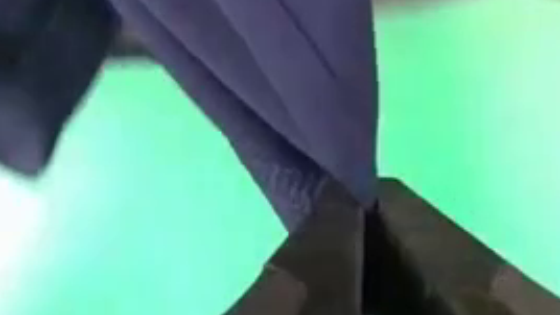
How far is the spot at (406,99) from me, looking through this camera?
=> 10.7 inches
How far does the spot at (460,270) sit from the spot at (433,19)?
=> 7.7 inches
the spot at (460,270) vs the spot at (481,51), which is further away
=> the spot at (481,51)
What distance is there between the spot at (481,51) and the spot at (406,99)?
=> 1.4 inches
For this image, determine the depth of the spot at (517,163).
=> 10.9 inches
